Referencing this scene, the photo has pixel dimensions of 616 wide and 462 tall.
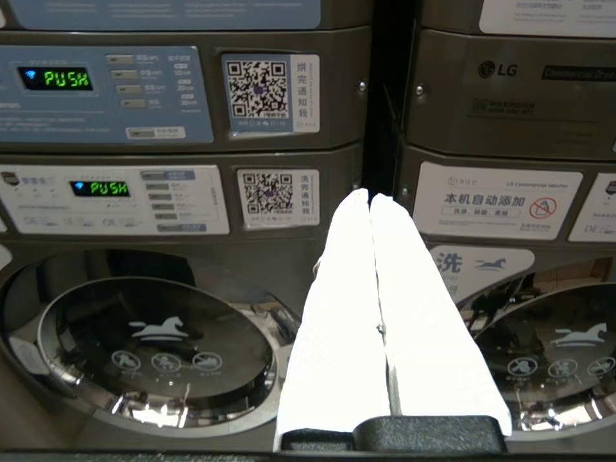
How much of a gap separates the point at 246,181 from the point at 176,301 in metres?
0.27

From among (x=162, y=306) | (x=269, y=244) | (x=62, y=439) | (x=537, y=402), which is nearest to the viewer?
(x=269, y=244)

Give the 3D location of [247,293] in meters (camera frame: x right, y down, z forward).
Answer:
(-0.093, 0.097, 0.659)

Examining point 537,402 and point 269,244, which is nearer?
point 269,244

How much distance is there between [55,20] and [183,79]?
0.12 metres

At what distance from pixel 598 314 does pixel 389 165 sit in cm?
44.2

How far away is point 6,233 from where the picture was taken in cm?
59.4

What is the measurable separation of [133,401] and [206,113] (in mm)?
668

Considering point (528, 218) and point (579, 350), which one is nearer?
point (528, 218)

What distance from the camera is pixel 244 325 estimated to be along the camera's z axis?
0.71 meters

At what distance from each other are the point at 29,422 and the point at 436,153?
3.431 feet

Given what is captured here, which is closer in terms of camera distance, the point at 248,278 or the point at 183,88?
the point at 183,88

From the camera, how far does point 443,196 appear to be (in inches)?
20.52

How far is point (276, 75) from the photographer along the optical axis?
44.0 centimetres

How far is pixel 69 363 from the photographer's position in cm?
80.3

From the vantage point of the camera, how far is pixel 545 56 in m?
0.40

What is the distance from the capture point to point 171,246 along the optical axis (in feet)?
1.92

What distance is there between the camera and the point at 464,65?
41.9cm

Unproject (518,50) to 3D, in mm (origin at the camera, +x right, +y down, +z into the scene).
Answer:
(206, -177, 403)

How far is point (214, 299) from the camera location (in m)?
0.68

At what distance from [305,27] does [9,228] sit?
477 millimetres

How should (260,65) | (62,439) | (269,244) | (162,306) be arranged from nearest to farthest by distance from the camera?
1. (260,65)
2. (269,244)
3. (162,306)
4. (62,439)

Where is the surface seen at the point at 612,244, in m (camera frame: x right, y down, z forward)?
(0.412, 0.019, 0.545)
